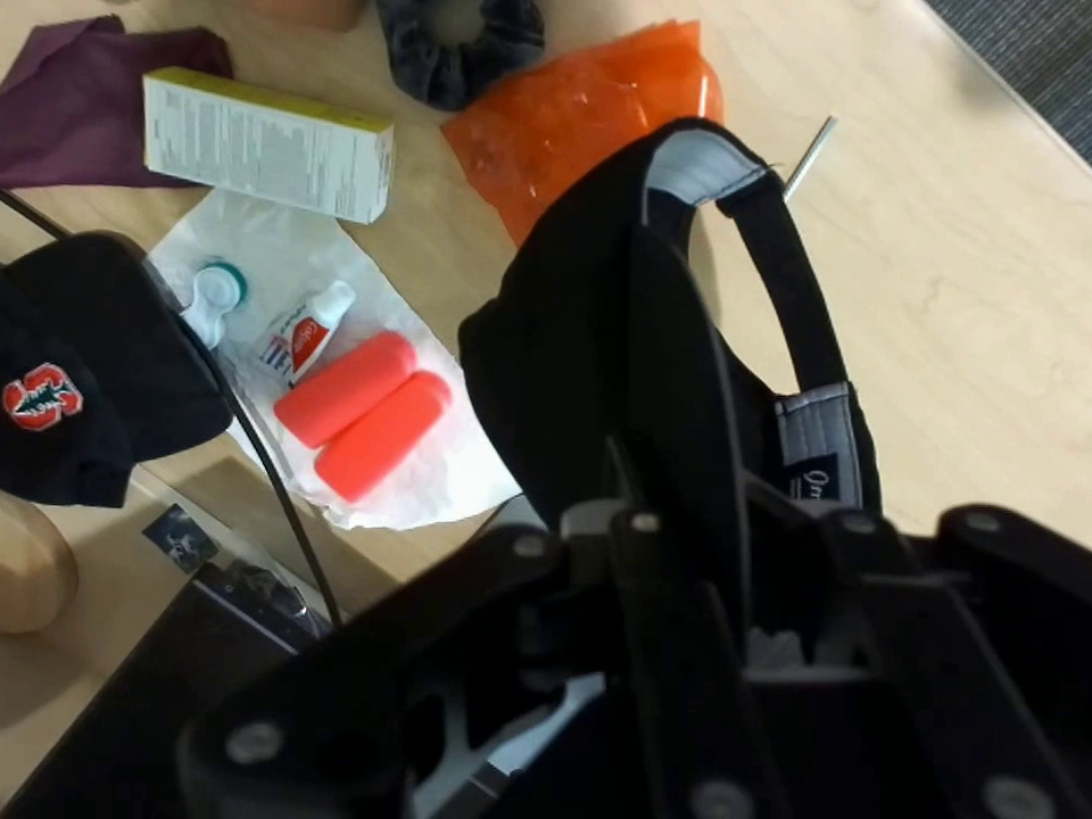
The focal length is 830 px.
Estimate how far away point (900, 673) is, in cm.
8.8
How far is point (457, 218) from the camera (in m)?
0.489
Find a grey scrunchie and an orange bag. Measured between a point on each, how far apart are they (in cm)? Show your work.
Grey scrunchie: at (447, 75), depth ≈ 43.0 cm
Orange bag: at (563, 112), depth ≈ 41.9 cm
Gap across the image ≈ 6.3 cm
Depth gap = 43.0 − 41.9 = 1.1 cm
Distance = √(gap across the image² + depth gap²) = √(6.3² + 1.1²) = 6.4 cm
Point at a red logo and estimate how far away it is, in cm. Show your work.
Location: (42, 396)
Opposite edges: (27, 374), (55, 424)
Size in the image = √((55 − 27)² + (424 − 374)²) = 57 px
Real size ≈ 3.5 cm
Distance from the camera = focal length × real size ÷ size in the image = 830 × 3.5 ÷ 57 = 51.0 cm
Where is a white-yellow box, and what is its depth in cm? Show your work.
Location: (255, 140)
Opposite edges: (145, 113), (391, 175)
Size in the image = √((391 − 145)² + (175 − 113)²) = 254 px
Real size ≈ 13.6 cm
Distance from the camera = focal length × real size ÷ size in the image = 830 × 13.6 ÷ 254 = 44.4 cm
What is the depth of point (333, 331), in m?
0.531
